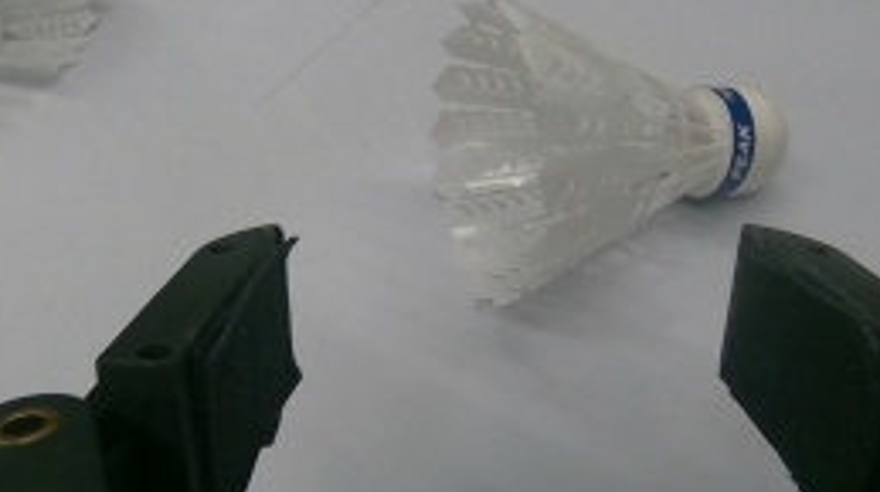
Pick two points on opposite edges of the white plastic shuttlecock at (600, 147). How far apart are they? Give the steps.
Actual span ≈ 4.7 cm
Edge pixels: (541, 17), (636, 224)
Span in the image = sqrt((636 - 541)^2 + (224 - 17)^2) = 228 px
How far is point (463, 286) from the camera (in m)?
0.17
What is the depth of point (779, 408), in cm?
9.1
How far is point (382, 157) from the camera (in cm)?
20.4
